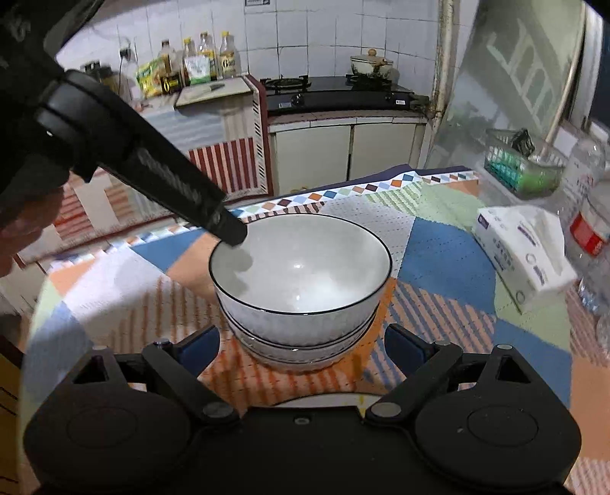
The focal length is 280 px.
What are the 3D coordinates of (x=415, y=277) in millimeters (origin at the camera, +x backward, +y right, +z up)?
(-295, 124, -14)

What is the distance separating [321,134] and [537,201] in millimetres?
898

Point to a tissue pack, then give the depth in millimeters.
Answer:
[522, 251], 246 millimeters

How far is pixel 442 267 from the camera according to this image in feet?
0.990

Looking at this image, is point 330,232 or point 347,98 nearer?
point 330,232

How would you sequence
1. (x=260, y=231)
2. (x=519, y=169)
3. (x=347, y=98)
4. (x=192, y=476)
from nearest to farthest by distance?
(x=192, y=476) → (x=260, y=231) → (x=519, y=169) → (x=347, y=98)

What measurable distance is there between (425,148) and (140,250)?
1.280 m

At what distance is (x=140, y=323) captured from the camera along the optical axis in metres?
0.264

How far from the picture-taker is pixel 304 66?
46.07 inches

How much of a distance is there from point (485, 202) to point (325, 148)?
837mm

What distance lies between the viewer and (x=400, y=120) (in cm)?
108.2

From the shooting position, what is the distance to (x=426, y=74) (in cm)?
99.9

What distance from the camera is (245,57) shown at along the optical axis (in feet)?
3.484

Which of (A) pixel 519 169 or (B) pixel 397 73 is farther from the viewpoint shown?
(B) pixel 397 73

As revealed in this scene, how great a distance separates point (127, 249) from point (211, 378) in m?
0.235

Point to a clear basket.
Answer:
[522, 168]

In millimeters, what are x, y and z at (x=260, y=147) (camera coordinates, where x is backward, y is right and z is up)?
(-1017, -159, 448)

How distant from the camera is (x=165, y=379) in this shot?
6.6 cm

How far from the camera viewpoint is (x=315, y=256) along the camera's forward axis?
0.192 metres
